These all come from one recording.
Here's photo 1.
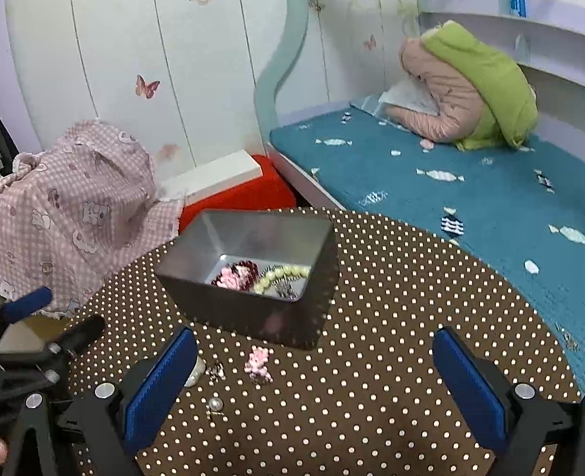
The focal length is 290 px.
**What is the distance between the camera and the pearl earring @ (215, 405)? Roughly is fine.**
20 cm

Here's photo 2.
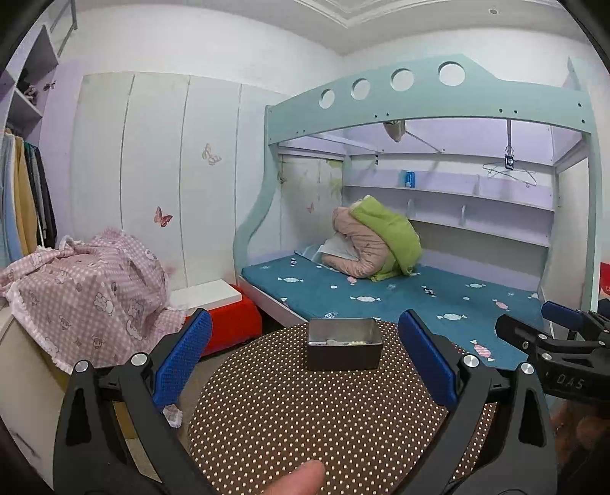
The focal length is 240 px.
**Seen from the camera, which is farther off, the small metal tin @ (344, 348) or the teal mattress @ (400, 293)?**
The teal mattress

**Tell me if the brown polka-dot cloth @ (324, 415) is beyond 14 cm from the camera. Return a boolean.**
True

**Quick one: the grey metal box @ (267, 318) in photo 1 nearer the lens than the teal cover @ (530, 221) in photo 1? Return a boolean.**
True

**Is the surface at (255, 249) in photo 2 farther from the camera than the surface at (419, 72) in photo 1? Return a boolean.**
True

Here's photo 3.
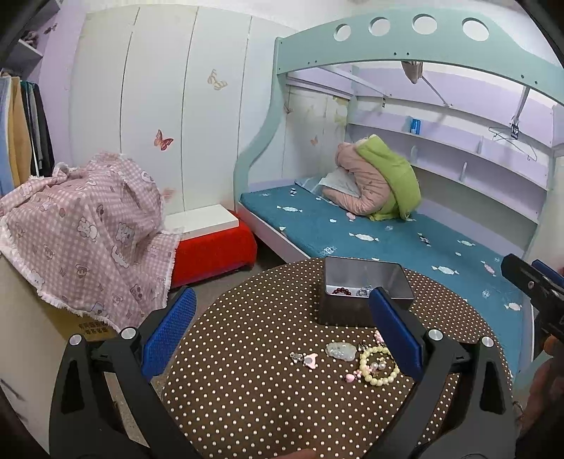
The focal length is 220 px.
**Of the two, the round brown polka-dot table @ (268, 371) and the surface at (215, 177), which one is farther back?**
The surface at (215, 177)

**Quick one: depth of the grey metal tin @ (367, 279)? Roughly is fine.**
37 cm

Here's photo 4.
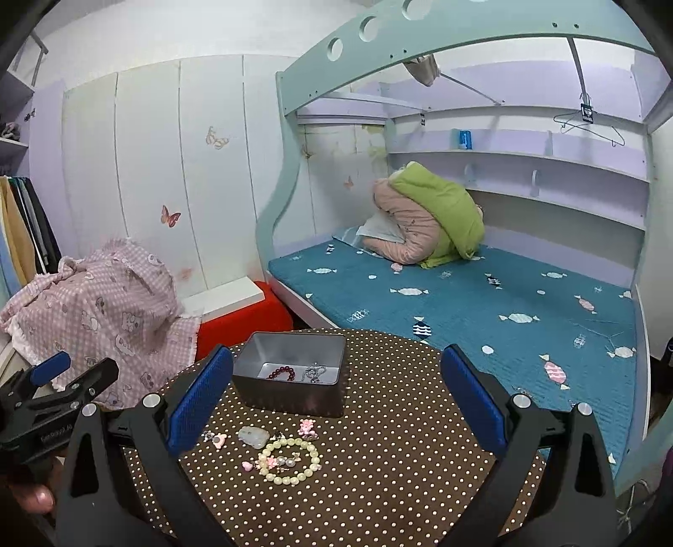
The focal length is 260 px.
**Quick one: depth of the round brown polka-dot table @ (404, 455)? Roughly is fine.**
23 cm

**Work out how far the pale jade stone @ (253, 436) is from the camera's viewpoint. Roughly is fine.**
27 cm

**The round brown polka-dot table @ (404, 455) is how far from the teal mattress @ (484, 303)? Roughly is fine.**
90 cm

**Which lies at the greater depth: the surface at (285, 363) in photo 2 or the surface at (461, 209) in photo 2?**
The surface at (461, 209) in photo 2

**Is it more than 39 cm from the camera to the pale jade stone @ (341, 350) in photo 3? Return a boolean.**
False

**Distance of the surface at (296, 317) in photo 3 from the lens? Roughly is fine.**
32 cm

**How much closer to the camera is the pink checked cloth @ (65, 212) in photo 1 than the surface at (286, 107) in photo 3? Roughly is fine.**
82 cm

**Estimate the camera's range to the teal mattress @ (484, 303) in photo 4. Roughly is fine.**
95 cm

